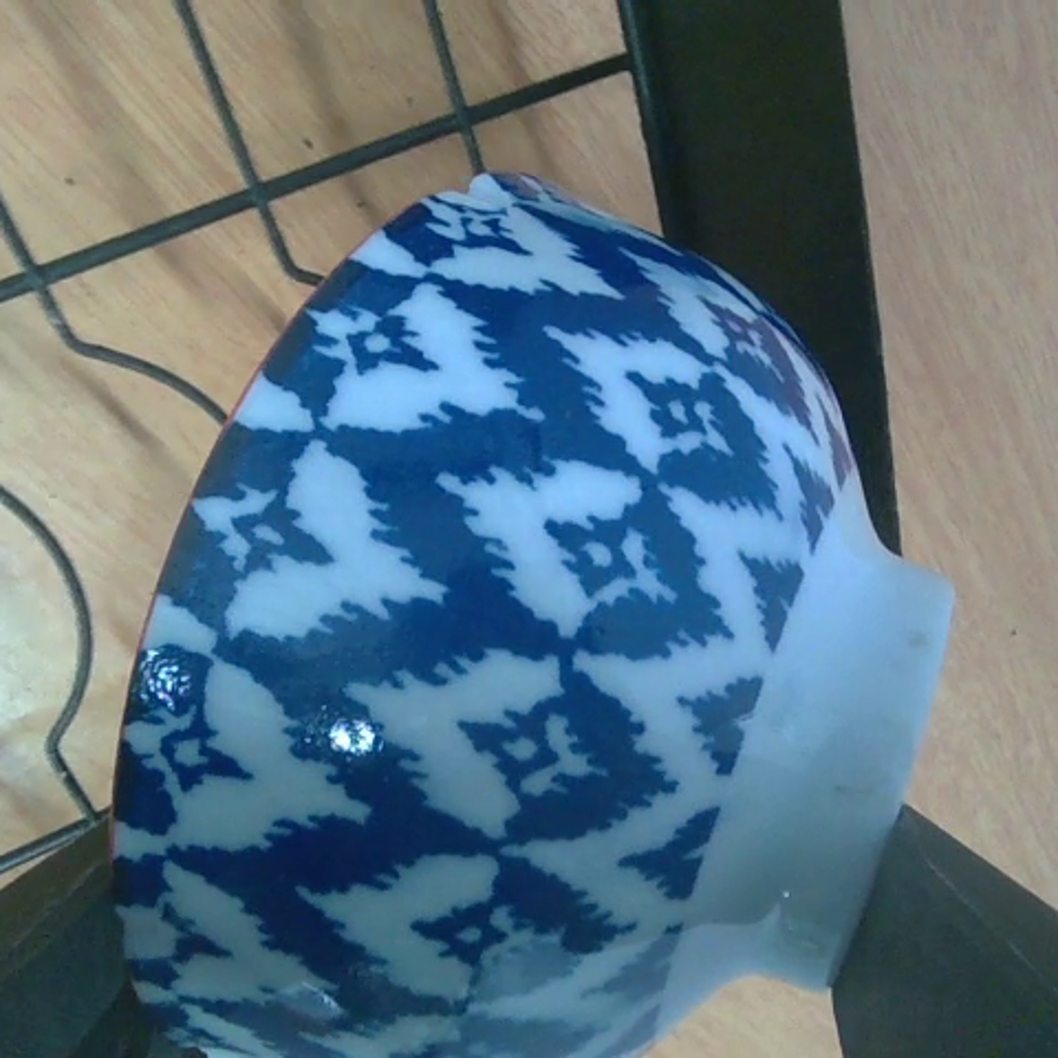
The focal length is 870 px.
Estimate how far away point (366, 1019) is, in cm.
7.1
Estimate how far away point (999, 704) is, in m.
0.269
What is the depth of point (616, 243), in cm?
8.4
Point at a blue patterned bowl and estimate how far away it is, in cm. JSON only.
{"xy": [538, 666], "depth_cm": 6.4}
